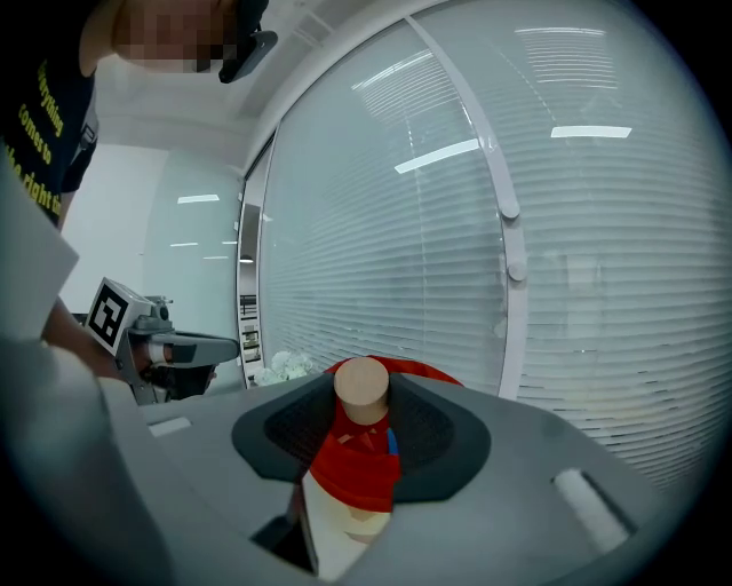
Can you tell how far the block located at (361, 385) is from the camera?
Judging by eye, the block located at (361, 385) is 0.094 meters from the camera.
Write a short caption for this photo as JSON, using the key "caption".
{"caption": "A gripper holds a round wooden piece in a room with glass walls and blinds"}
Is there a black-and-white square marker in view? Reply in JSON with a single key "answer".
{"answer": "yes"}
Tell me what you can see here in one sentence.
A gripper with dark fingers is closed around a light wooden cylinder above something red, with a person and another gripper-like device on the left and glass panels with blinds behind.
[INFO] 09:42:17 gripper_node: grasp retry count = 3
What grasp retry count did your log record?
The log recorded a grasp retry count of 3.
